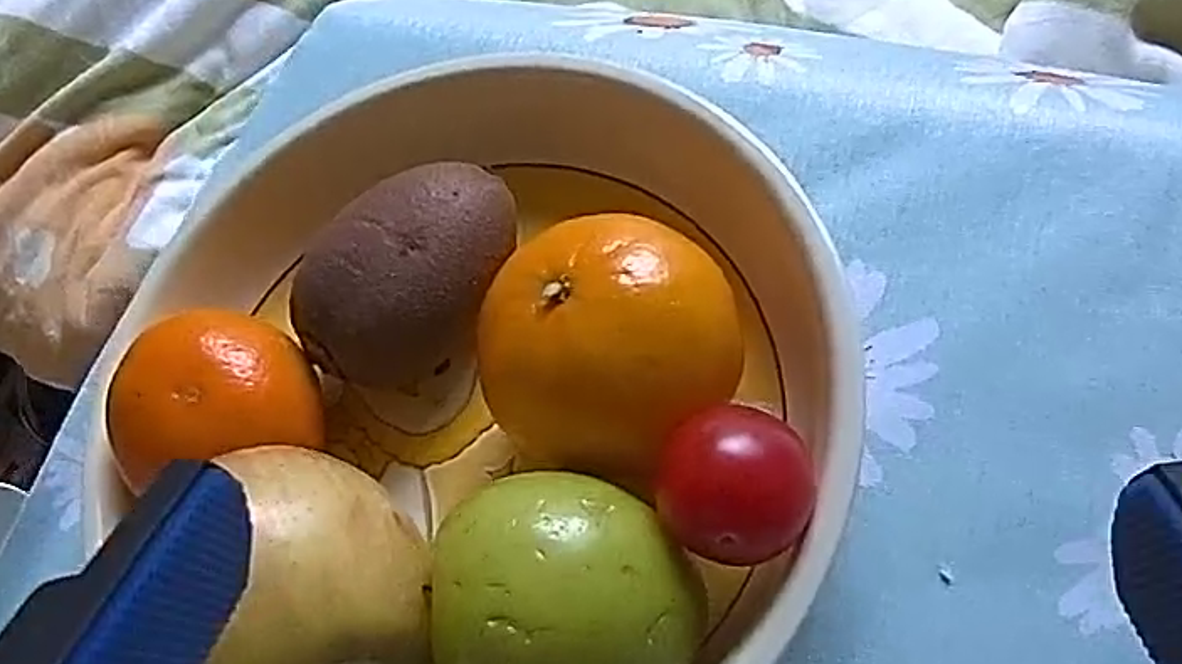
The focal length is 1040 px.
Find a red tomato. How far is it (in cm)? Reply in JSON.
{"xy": [730, 486], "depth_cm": 18.6}
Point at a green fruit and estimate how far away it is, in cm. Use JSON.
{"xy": [570, 616], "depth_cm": 17.1}
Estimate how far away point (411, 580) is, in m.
0.19
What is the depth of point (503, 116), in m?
0.28
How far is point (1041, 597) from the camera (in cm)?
20.3
